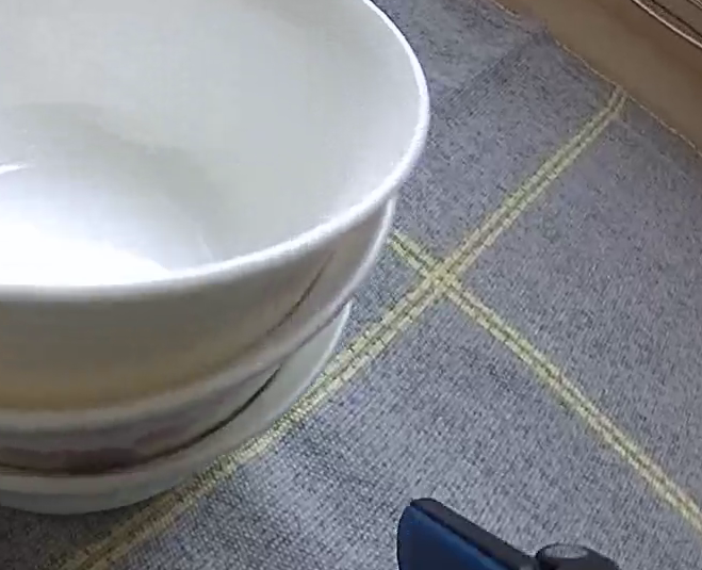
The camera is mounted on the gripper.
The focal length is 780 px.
Q1. Would you say point (477,20) is behind point (192,522), depth-wise, from the camera's view? Answer yes or no.
A1. yes

Q2. Is point (32,526) out past 80 millimeters from the camera? Answer yes or no.
A2. yes

Q3. what depth is point (662,93) at
Answer in a sentence.
A3. Seen from the camera, point (662,93) lies at a depth of 334 millimeters.

Q4. How much distance separates the camera from point (377,368)? Answer in a sentence.
A4. Point (377,368) appears at a camera distance of 196 millimeters.

Q5. What's the z-distance of point (247,457) from the camera? Answer in a sentence.
A5. The estimated depth of point (247,457) from the camera is 171 millimeters.

Q6. What is the true 3D distance from point (247,457) to point (32,526)? Answer in a sentence.
A6. Point (32,526) lies at a distance from point (247,457) of about 49 millimeters.

